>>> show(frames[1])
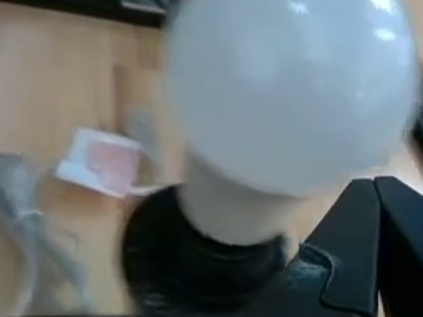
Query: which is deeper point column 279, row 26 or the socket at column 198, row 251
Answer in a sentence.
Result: The farther one is the socket at column 198, row 251.
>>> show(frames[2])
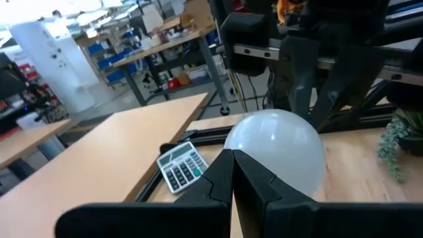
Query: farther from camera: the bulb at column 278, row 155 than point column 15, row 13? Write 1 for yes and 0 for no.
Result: 0
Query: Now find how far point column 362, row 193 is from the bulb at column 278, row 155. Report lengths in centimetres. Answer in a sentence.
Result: They're about 37.6 centimetres apart.
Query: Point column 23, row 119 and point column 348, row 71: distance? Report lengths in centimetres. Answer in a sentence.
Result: My estimate is 258.6 centimetres.
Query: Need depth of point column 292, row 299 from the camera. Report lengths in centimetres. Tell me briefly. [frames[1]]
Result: About 6.2 centimetres.
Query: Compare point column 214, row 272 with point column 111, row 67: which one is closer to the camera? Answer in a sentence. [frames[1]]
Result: Point column 214, row 272 is closer to the camera.
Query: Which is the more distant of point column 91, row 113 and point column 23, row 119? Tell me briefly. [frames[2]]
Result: Looks like point column 91, row 113.
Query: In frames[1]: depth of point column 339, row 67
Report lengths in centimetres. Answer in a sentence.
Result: Point column 339, row 67 sits about 10.3 centimetres away.
